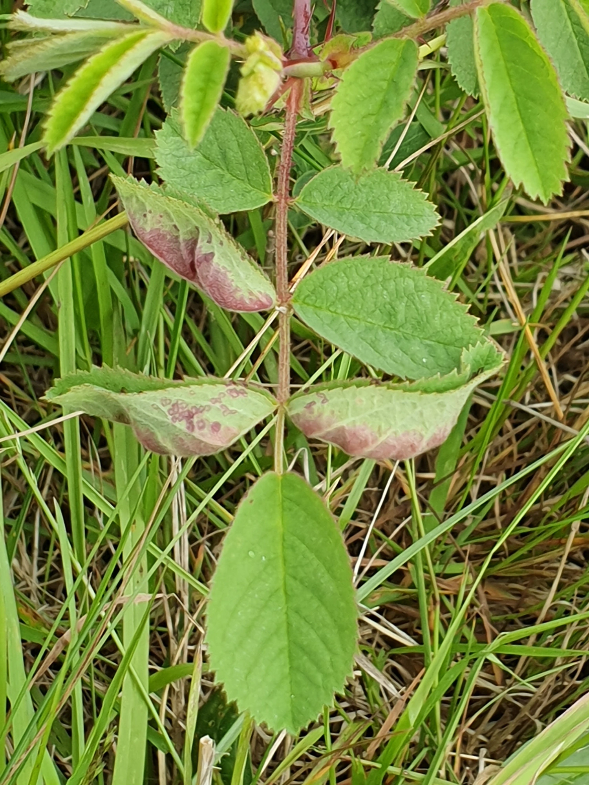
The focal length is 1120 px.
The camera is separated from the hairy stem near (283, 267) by 15.7 centimetres.
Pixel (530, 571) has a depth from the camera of 20.9 centimetres.
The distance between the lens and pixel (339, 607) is 14.9 centimetres.
